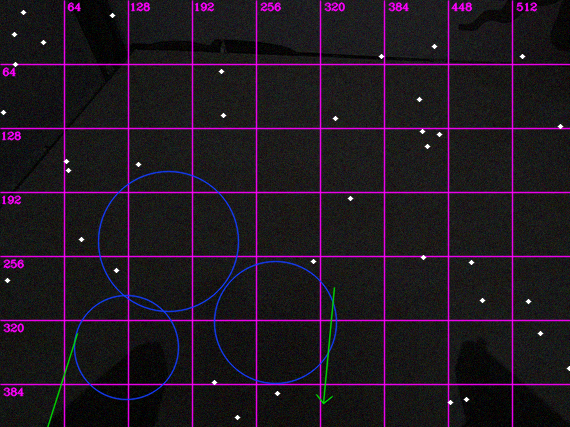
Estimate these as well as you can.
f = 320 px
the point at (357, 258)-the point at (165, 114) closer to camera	the point at (357, 258)
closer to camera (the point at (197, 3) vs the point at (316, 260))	the point at (316, 260)
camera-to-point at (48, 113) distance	0.354 m
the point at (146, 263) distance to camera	0.211 m
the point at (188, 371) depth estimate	0.174 m
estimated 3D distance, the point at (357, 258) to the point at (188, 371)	0.114 m
